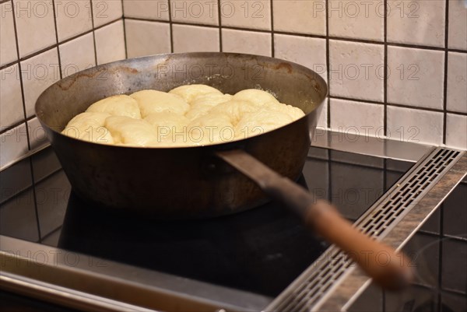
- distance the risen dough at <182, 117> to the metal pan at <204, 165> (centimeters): 14.7
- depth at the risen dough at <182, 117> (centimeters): 115.0
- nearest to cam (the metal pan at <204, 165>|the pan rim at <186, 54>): metal pan
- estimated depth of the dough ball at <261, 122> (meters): 1.110
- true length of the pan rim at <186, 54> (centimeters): 29.1
